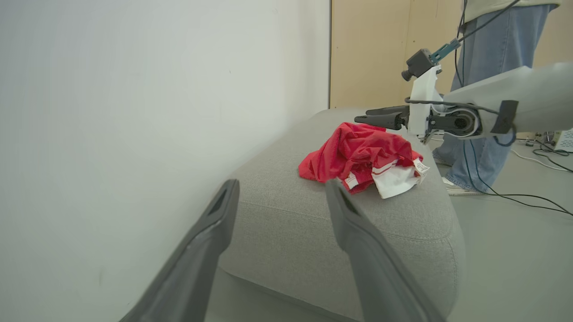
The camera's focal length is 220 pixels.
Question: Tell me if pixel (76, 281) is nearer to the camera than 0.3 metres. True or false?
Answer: false

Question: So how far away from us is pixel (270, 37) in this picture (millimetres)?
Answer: The depth is 1049 millimetres.

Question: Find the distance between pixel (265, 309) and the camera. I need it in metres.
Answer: Roughly 0.644 metres from the viewpoint.

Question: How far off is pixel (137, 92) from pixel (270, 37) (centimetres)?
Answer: approx 73.6 centimetres

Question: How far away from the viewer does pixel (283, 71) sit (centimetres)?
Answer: Roughly 120.3 centimetres from the viewpoint.

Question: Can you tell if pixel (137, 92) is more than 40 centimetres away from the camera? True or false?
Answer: true

